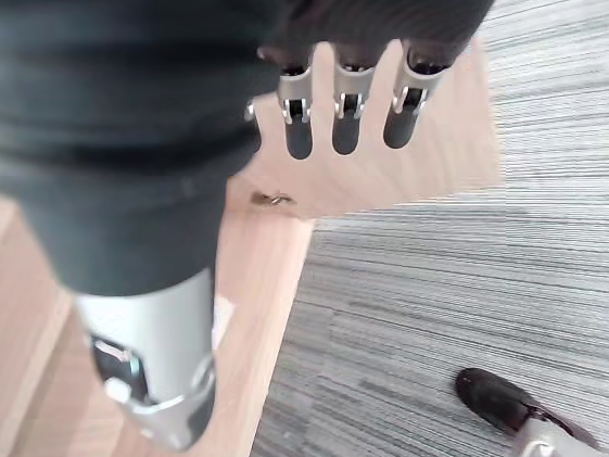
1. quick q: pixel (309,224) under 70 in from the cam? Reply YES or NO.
YES.
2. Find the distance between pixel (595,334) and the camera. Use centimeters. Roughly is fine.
48 cm.
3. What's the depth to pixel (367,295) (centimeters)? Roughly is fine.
63 cm.
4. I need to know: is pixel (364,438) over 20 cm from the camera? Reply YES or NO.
YES.
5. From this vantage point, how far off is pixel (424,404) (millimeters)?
527 mm.
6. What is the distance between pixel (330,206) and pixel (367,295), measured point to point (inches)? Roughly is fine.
7 in.
